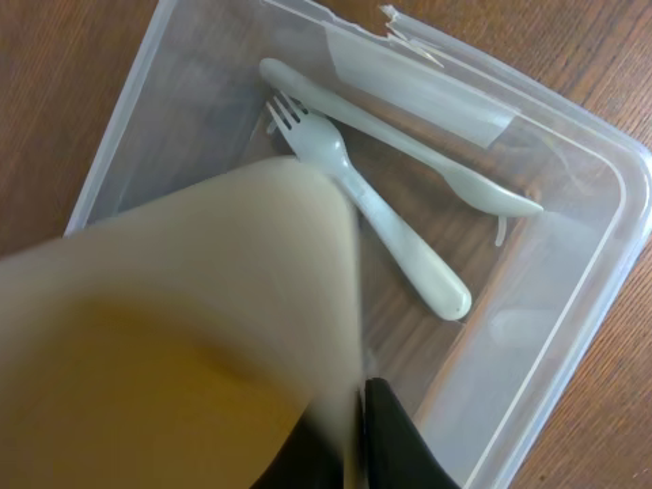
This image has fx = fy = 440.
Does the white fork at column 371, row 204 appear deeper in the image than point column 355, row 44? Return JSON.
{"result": true}
